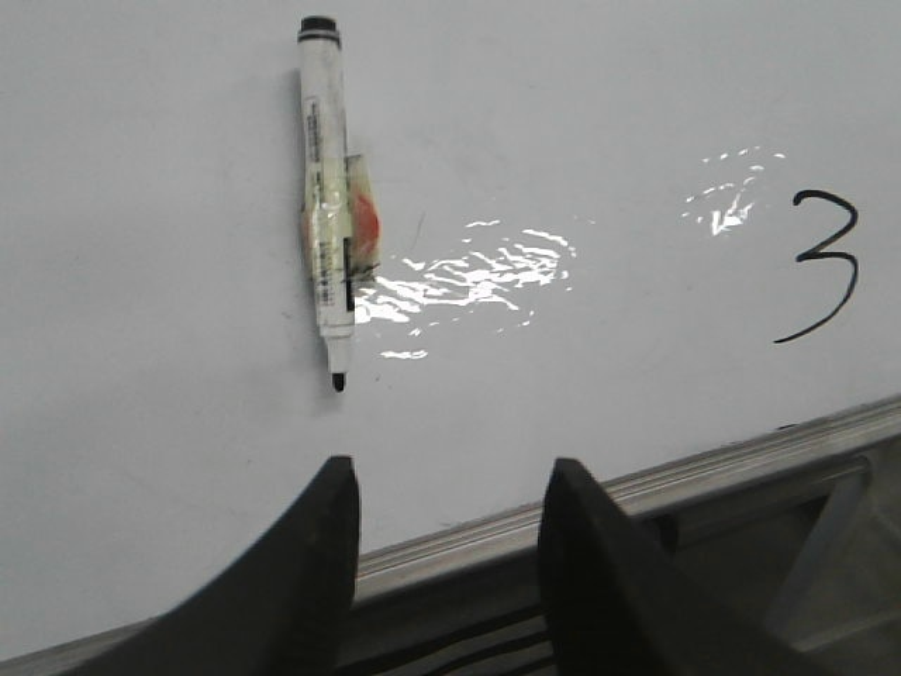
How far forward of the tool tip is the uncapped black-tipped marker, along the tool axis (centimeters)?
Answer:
14.9
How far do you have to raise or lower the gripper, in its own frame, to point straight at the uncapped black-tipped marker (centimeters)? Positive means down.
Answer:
-2.3
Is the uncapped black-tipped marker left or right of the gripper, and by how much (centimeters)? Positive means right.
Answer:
-4.2
